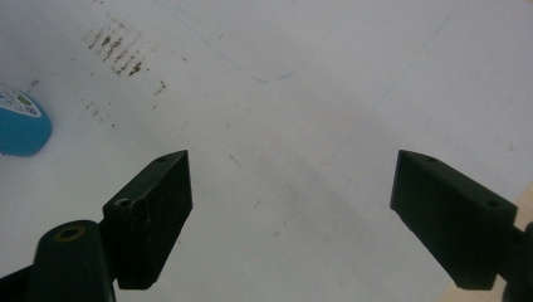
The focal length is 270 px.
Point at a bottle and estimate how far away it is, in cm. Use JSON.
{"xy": [21, 123], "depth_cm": 22.1}
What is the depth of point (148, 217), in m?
0.069
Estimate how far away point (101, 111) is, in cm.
24.9
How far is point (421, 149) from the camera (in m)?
0.216
